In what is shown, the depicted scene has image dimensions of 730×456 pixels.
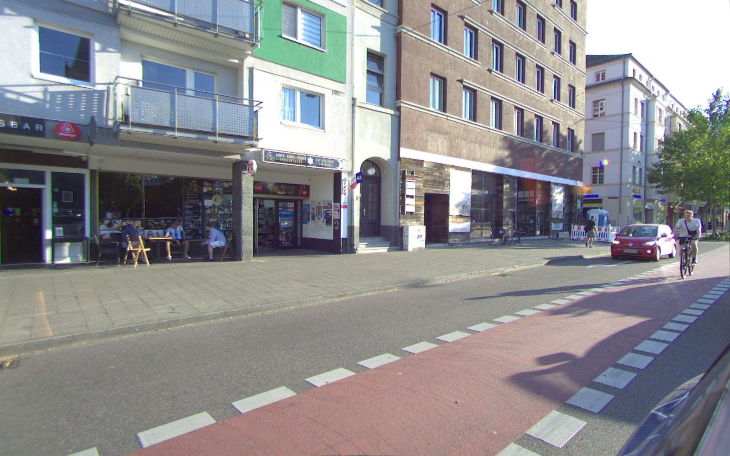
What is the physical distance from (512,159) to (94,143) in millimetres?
20384

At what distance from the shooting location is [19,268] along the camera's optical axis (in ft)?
31.6

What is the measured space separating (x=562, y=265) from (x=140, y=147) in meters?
13.6

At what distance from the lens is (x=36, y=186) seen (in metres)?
10.7

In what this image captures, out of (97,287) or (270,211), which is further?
(270,211)

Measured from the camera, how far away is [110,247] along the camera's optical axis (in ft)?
38.9

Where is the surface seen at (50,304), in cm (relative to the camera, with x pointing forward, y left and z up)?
(622, 510, -129)

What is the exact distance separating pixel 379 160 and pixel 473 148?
622cm

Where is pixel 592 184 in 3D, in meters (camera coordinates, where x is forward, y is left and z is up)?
(39.90, -24.57, 4.04)

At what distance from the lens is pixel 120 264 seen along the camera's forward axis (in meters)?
10.6

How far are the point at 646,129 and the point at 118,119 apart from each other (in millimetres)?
48366

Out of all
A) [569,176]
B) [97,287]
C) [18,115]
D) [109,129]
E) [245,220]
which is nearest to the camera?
[97,287]

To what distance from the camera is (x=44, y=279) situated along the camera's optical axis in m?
8.26

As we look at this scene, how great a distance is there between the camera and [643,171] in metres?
40.5

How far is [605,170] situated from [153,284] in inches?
1717

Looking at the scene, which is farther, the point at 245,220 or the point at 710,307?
the point at 245,220

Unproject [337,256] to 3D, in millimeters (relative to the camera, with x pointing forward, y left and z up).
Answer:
(13576, 823, -1124)

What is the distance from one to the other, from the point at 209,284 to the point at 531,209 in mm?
22964

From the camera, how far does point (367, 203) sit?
53.7ft

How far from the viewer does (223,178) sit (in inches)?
552

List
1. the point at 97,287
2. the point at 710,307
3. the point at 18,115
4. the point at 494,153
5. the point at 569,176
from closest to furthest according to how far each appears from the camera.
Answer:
the point at 710,307, the point at 97,287, the point at 18,115, the point at 494,153, the point at 569,176

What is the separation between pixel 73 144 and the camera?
32.5 feet

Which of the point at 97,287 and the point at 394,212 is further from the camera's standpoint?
the point at 394,212
